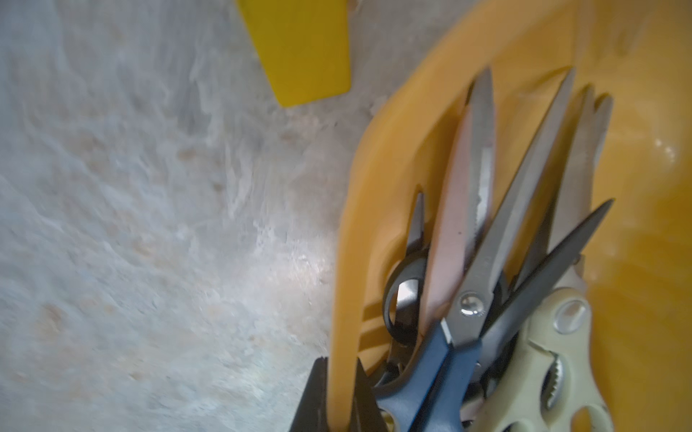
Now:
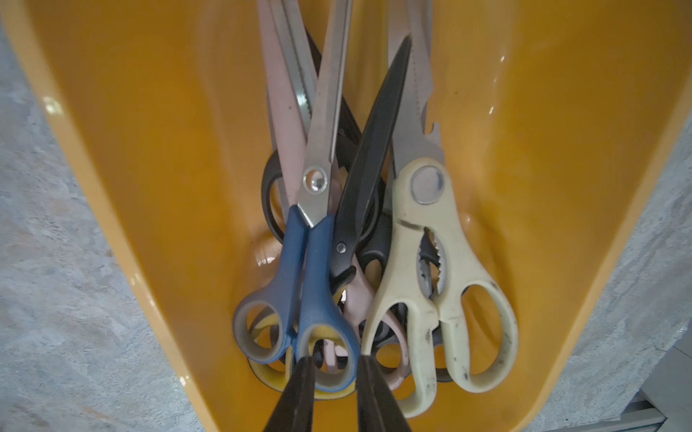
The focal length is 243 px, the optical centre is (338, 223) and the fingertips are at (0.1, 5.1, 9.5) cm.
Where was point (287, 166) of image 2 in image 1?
[437, 280]
